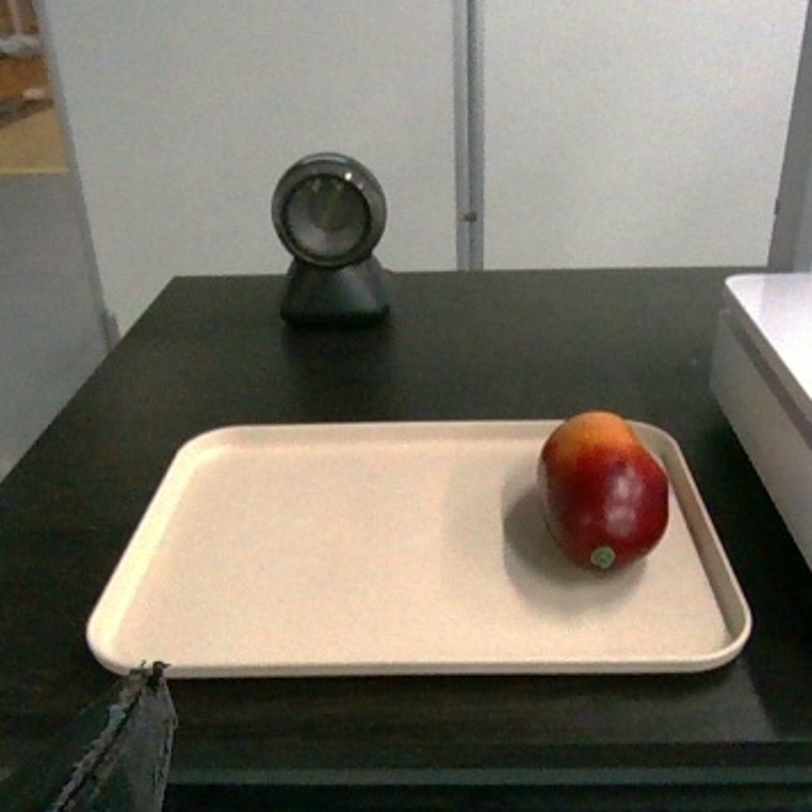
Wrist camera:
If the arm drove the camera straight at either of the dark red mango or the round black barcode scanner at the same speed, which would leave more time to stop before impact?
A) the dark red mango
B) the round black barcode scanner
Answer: B)
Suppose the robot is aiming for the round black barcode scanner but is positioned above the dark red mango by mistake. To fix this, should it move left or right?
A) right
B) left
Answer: B)
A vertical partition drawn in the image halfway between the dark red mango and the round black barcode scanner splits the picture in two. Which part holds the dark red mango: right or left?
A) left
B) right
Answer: B)
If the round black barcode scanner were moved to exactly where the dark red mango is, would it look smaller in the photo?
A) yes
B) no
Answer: B)
